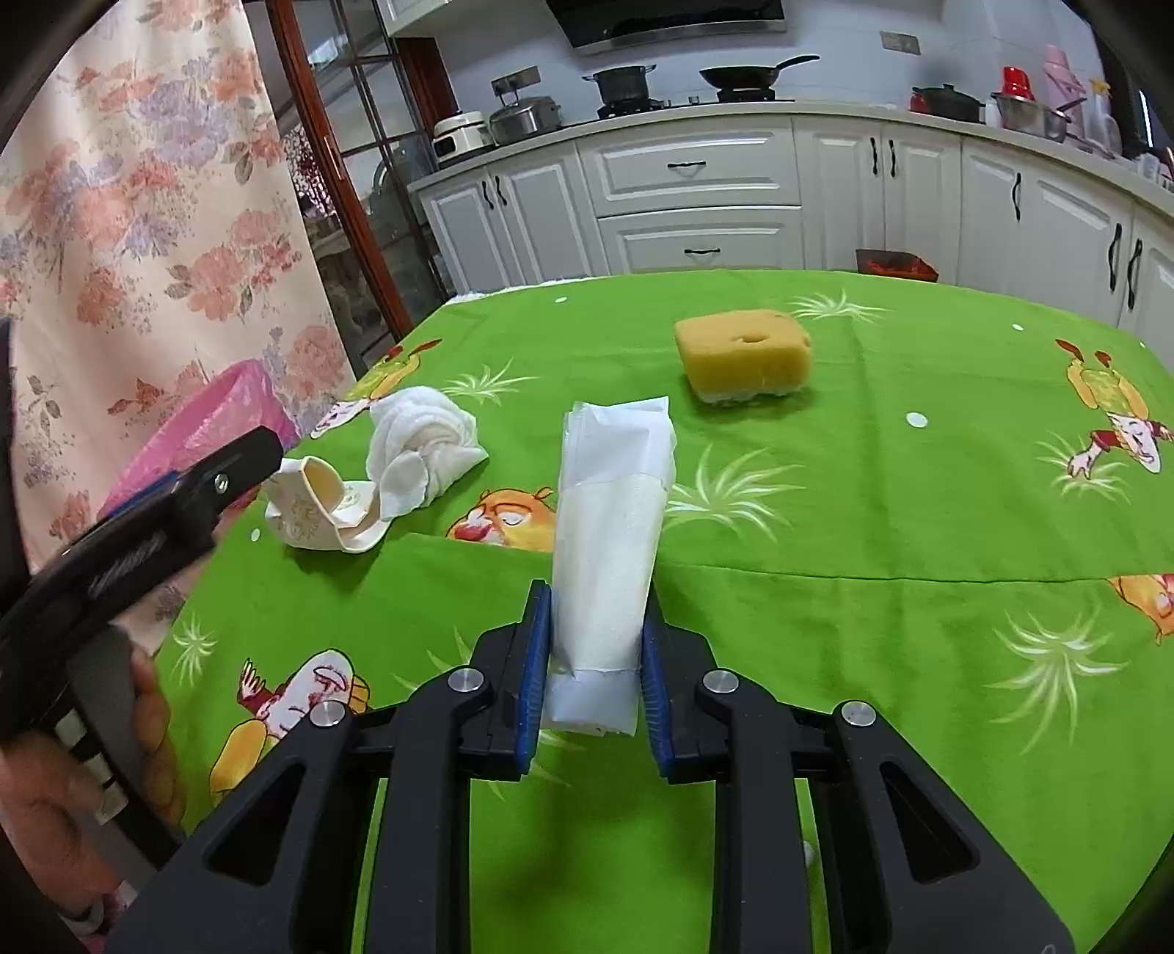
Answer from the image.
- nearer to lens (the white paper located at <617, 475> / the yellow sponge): The white paper
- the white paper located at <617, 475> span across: 2.5cm
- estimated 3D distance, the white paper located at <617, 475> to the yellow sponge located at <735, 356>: 12.3cm
